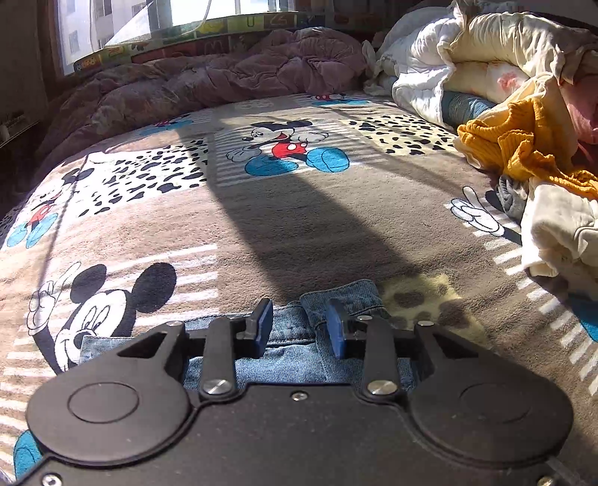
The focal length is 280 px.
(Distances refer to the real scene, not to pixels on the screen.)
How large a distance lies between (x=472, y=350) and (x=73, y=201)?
26.98 inches

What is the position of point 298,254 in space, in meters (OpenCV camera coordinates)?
(-0.002, 0.014, 0.291)

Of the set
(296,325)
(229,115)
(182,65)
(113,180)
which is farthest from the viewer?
(182,65)

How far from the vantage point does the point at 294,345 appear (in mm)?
197

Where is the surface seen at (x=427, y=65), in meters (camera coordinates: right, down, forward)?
(0.390, -0.539, 0.670)

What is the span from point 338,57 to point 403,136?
693 millimetres

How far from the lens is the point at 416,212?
34.3cm

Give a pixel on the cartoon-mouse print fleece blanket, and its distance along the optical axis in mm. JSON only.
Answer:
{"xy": [299, 224], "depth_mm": 331}

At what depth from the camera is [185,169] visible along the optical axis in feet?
1.63

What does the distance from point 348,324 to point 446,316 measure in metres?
0.16

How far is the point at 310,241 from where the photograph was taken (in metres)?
0.31

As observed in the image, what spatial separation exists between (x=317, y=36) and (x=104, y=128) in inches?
39.63

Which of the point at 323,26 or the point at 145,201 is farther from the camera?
the point at 323,26

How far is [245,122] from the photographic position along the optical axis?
2.366 ft

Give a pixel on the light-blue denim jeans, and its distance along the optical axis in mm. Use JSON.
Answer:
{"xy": [299, 355], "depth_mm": 191}

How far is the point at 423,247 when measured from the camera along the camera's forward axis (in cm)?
29.1

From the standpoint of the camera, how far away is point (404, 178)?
41.8 cm

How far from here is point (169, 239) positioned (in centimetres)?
32.2

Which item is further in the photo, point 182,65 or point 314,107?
point 182,65
